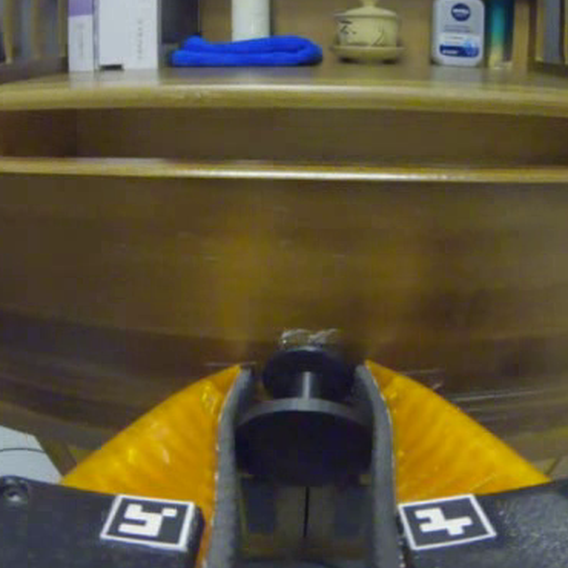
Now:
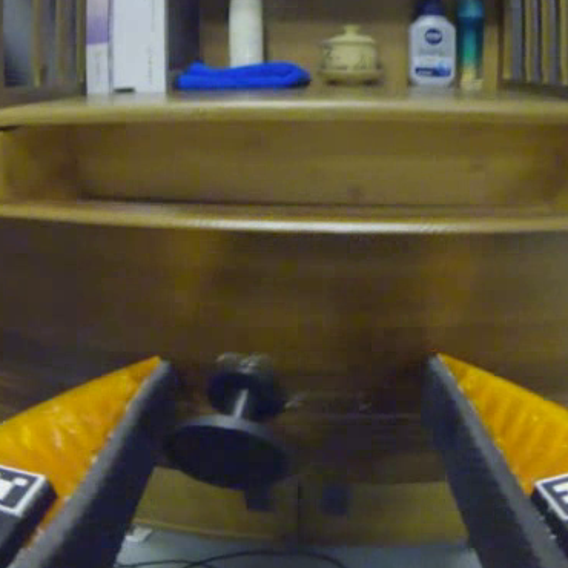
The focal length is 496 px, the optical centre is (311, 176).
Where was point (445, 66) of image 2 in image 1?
[473, 45]
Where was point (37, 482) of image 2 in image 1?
on the gripper
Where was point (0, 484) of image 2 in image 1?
on the gripper
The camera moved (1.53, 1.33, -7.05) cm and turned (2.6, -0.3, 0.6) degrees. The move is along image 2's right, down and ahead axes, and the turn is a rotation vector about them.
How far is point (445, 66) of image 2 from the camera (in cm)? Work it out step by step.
Same point in image 1: (473, 45)
Lens distortion: too large to triangulate
Depth by eye ≈ 63.5 cm
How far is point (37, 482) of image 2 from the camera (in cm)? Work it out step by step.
Same point in image 1: it moves with the camera, so can't triangulate
Depth by eye ≈ 6.3 cm
